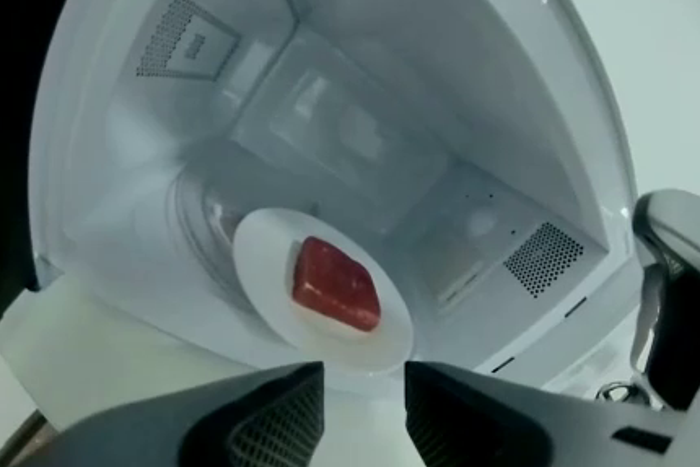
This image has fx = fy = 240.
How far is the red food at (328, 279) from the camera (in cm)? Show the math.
Real size ≈ 6.1 cm
Endpoints: (296, 265), (378, 302)
Size in the image = √((378 - 296)² + (302 - 265)²) = 90 px
Distance = focal length × real size / size in the image = 240 × 6.1 / 90 = 16.3 cm
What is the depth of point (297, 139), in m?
0.297
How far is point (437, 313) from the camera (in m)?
0.232
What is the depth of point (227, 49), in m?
0.172
